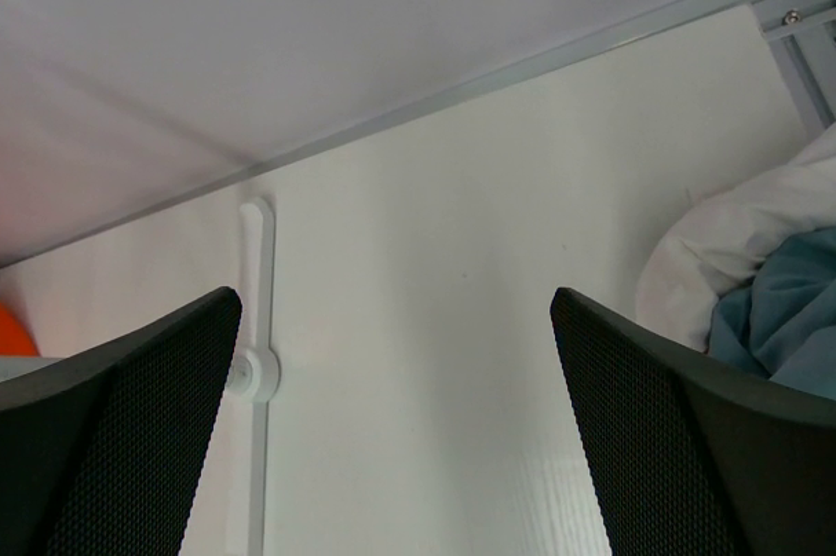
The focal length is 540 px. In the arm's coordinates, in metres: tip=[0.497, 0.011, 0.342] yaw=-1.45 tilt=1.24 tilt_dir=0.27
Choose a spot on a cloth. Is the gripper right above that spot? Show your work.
Cloth: at (773, 328)
Where the gripper would land: (571, 364)
Offset right in the image ≈ 0.122 m
Offset up in the image ≈ 0.005 m
Image right, in the arm's axes = (cos(yaw), sin(yaw)) = (cos(-1.45), sin(-1.45)) = (0.121, -0.993)
Image up, in the arm's axes = (-sin(yaw), cos(yaw)) = (0.993, 0.121)
Move = offset right × image right + offset up × image up = 0.122 × (0.121, -0.993) + 0.005 × (0.993, 0.121) = (0.020, -0.121) m
Target = tip + move = (0.497, 0.011) + (0.020, -0.121) = (0.517, -0.110) m
Length of the move = √(0.020² + (-0.121)²) = 0.123 m
Lined up (within 0.02 m)? 0.123 ≥ 0.02, so no
